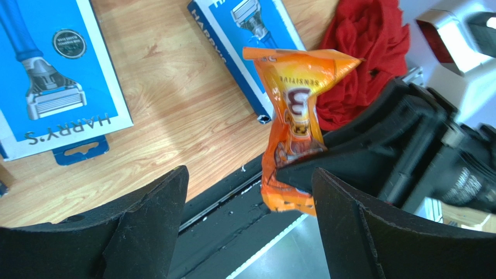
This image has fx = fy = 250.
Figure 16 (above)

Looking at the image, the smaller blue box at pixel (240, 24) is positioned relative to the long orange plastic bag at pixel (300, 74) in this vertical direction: up.
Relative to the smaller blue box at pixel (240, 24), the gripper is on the right.
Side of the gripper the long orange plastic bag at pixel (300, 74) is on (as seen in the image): right
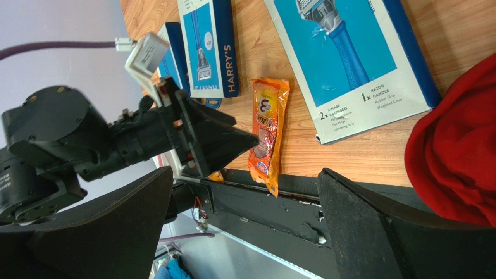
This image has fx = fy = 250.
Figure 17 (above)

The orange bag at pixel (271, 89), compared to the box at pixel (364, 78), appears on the left side in the image.
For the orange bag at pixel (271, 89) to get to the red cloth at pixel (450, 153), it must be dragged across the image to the right.
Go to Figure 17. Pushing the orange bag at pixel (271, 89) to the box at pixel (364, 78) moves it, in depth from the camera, closer
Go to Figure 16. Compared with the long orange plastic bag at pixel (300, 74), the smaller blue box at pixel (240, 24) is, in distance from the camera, farther.
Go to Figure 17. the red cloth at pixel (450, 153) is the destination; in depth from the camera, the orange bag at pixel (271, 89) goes closer
